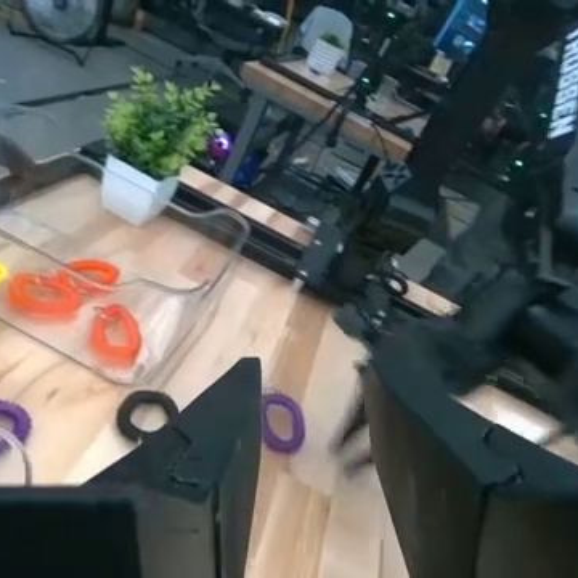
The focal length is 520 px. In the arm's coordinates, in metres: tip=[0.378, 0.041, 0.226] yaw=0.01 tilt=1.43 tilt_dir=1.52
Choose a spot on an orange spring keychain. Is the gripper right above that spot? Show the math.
Orange spring keychain: at (114, 354)
Where the gripper would land: below the image
Gap right in the image ≈ -0.066 m
Gap up in the image ≈ 0.271 m
Image right, in the arm's axes = (cos(yaw), sin(yaw)) = (cos(0.01), sin(0.01)) = (1.000, 0.010)
Image up, in the arm's axes = (-sin(yaw), cos(yaw)) = (-0.010, 1.000)
Move = gap right × image right + gap up × image up = -0.066 × (1.000, 0.010) + 0.271 × (-0.010, 1.000) = (-0.069, 0.270) m
New position = tip + move = (0.378, 0.041) + (-0.069, 0.270) = (0.309, 0.311) m
Length of the move = √((-0.069)² + 0.270²) = 0.279 m
Lined up (within 0.02 m)? 0.279 ≥ 0.02, so no
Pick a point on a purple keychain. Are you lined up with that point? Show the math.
Purple keychain: at (286, 447)
Where the gripper would land: below the image
Gap right in the image ≈ 0.092 m
Gap up in the image ≈ 0.232 m
Image right, in the arm's axes = (cos(yaw), sin(yaw)) = (cos(0.01), sin(0.01)) = (1.000, 0.010)
Image up, in the arm's axes = (-sin(yaw), cos(yaw)) = (-0.010, 1.000)
Move = gap right × image right + gap up × image up = 0.092 × (1.000, 0.010) + 0.232 × (-0.010, 1.000) = (0.090, 0.233) m
New position = tip + move = (0.378, 0.041) + (0.090, 0.233) = (0.468, 0.274) m
Length of the move = √(0.090² + 0.233²) = 0.250 m
Lined up (within 0.02 m)? 0.250 ≥ 0.02, so no
